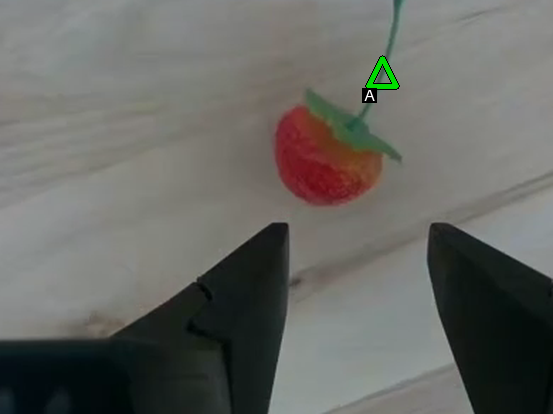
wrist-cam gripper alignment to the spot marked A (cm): 0.5 to the right, then 3.8 up
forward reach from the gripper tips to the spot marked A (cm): 2.3
